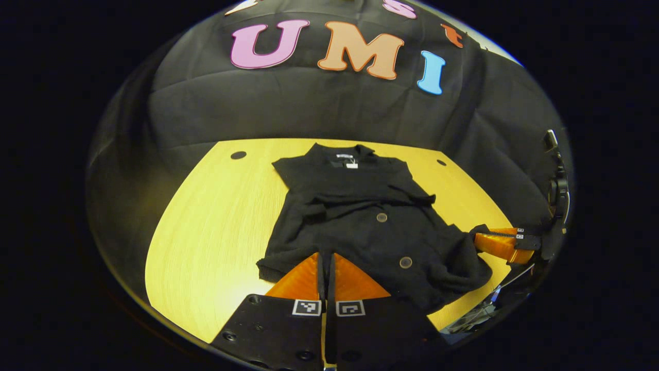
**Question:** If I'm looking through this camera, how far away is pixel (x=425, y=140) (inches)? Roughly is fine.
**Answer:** Pixel (x=425, y=140) sits about 29 inches away.

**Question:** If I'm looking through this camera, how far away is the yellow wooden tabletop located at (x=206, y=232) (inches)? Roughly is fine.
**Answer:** The yellow wooden tabletop located at (x=206, y=232) sits about 8 inches away.

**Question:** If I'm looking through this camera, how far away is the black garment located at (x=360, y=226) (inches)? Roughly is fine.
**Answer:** The black garment located at (x=360, y=226) sits about 10 inches away.

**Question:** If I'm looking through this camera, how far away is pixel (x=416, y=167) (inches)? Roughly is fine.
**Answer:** Pixel (x=416, y=167) sits about 20 inches away.

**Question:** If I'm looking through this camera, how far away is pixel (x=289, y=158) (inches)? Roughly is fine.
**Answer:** Pixel (x=289, y=158) sits about 16 inches away.

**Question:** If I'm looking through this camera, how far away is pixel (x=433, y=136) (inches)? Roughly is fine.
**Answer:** Pixel (x=433, y=136) sits about 28 inches away.

